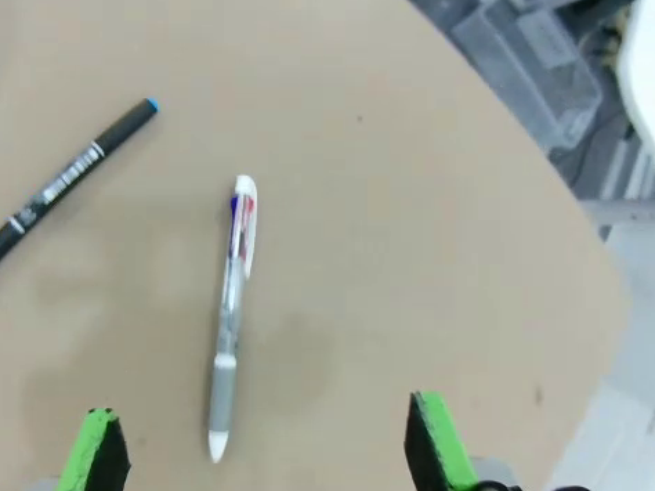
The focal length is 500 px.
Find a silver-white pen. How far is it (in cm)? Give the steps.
Position in the image: (232, 314)
Edge pixels: (215, 462), (248, 176)
Apparent size = √((248 - 215)² + (462 - 176)²) = 288 px
Actual size ≈ 14.8 cm
Depth = focal length · actual size / apparent size = 500 · 14.8 / 288 = 25.7 cm
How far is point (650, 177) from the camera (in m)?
1.270
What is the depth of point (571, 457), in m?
1.196
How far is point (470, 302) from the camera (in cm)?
30.4
